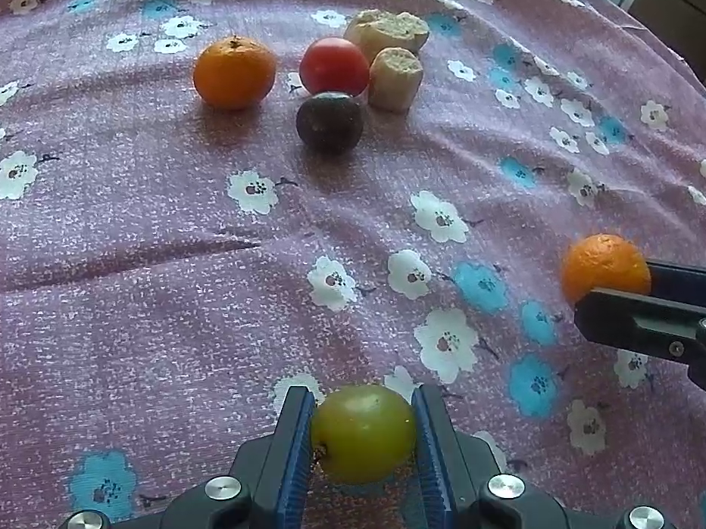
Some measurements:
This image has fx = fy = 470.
From the image, the width of the dark plum at (330, 121) is estimated at 2.7 cm.
From the viewpoint of this photo, the red tomato at (334, 66) is 19.5 cm away.
Measured from the camera, the closer of the small green fruit at (362, 431) and the dark plum at (330, 121) is the small green fruit.
